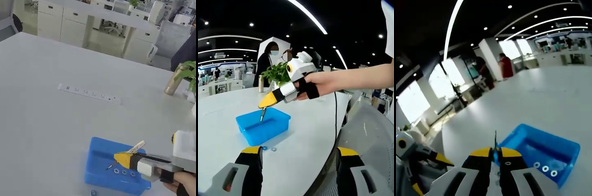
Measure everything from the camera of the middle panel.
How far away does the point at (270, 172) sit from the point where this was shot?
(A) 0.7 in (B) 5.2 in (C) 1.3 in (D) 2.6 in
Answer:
B
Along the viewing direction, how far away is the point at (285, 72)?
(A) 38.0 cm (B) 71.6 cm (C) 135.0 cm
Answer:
B
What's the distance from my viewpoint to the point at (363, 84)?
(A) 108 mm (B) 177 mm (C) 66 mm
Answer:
B
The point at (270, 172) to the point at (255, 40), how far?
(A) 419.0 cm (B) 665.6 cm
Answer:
A
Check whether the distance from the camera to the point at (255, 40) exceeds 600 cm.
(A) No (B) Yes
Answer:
A
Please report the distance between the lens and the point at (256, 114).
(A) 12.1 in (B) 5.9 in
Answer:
A
